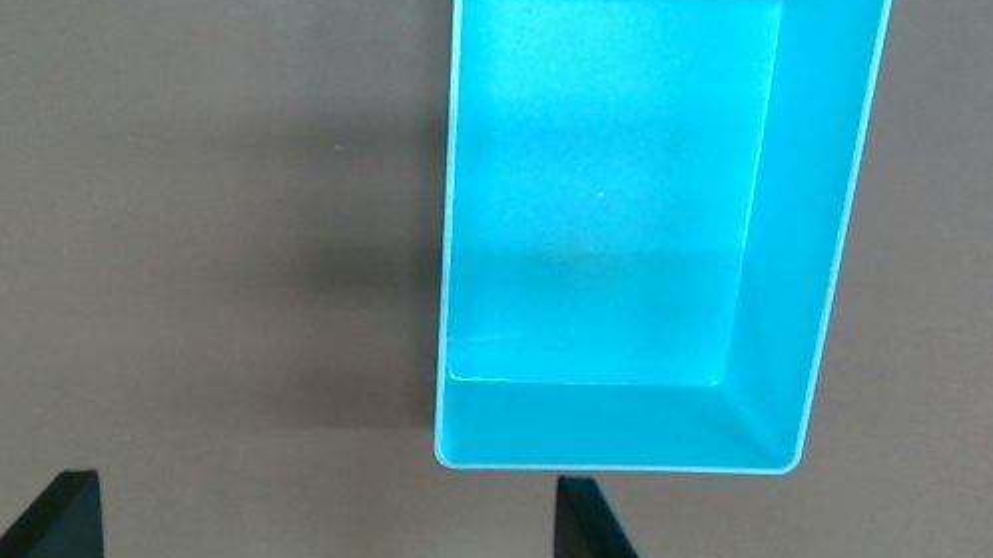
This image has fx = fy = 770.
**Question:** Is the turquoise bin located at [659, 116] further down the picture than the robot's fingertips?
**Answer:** no

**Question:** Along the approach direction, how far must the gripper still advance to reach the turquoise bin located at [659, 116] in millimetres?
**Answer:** roughly 387mm

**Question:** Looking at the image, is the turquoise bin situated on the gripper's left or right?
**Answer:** right

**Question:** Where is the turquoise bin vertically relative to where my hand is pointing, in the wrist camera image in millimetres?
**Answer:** up by 84mm

